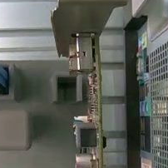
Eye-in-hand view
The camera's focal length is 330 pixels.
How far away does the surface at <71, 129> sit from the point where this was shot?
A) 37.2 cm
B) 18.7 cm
A
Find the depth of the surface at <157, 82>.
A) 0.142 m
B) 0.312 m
B
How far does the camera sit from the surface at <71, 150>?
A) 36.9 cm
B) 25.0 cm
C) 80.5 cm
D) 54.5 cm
A
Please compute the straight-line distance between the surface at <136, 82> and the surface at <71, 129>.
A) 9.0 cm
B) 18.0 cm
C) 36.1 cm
A
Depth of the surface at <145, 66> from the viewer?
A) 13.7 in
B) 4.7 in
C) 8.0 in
A
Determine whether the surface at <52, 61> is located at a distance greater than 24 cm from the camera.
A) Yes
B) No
A
